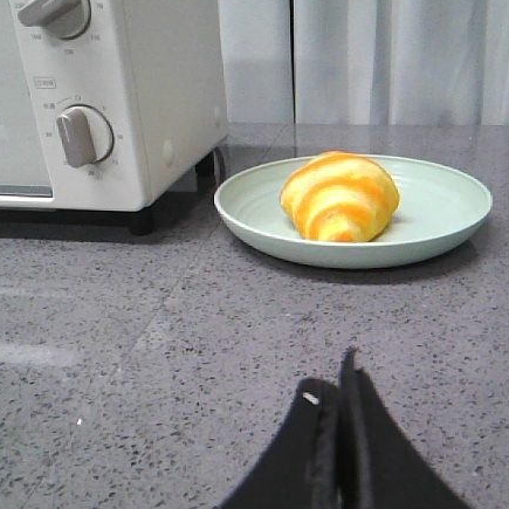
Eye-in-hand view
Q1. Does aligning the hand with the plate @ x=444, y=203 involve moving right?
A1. Yes.

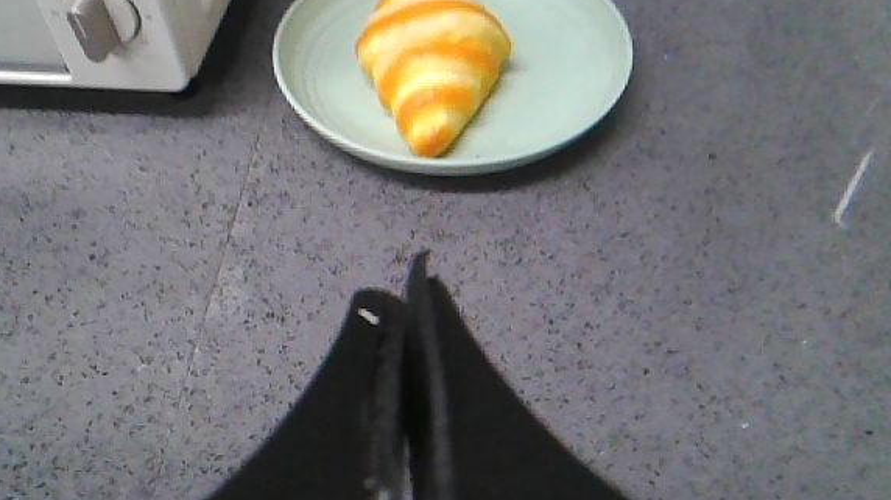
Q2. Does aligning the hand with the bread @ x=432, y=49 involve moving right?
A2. Yes.

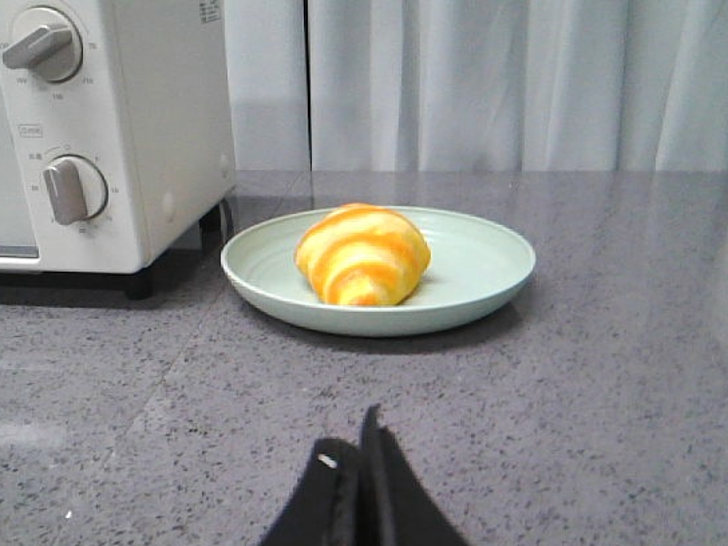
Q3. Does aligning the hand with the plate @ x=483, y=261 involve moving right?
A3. Yes.

